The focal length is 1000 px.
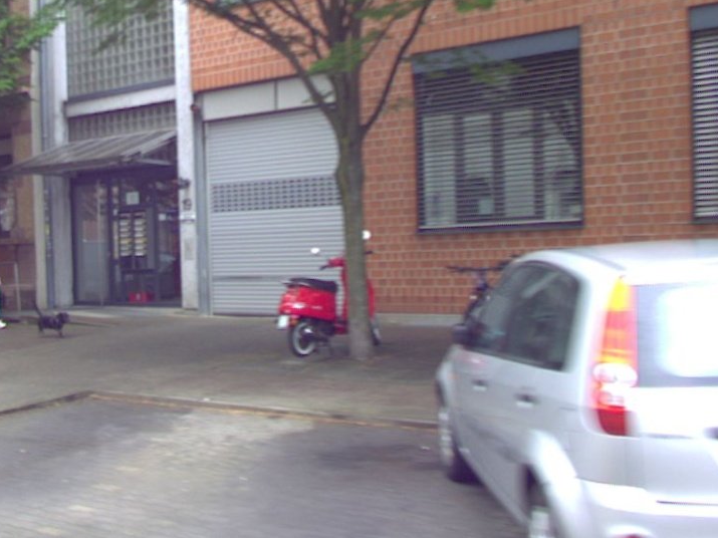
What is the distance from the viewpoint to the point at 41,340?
14584 mm

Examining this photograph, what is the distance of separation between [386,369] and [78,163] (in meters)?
8.04

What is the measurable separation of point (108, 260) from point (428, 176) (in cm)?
655

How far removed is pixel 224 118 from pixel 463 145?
4.28 m

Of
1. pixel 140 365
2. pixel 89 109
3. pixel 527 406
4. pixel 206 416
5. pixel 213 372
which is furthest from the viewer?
pixel 89 109

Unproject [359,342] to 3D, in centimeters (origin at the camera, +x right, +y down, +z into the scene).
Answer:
(-4, 79, 1127)

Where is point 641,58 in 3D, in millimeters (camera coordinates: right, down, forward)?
(3343, -2503, 13204)

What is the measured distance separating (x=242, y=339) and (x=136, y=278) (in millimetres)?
4758

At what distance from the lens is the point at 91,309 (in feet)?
61.0

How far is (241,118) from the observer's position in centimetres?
1639

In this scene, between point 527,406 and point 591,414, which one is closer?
point 591,414

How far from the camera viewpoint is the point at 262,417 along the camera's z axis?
354 inches

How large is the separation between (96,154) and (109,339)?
13.4 feet

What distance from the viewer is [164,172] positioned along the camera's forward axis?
57.7 ft

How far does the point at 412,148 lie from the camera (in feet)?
48.6

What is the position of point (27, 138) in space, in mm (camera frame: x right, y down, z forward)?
(-6514, -2538, 18973)

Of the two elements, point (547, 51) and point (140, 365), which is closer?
point (140, 365)

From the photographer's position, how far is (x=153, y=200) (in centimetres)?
1769

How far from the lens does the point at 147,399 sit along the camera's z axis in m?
9.70

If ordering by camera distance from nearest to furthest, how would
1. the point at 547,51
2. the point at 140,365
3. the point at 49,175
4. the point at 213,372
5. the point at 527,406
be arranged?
1. the point at 527,406
2. the point at 213,372
3. the point at 140,365
4. the point at 547,51
5. the point at 49,175

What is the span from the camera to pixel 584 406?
385 centimetres

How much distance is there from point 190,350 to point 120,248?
5.42 metres

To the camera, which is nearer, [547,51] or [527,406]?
[527,406]
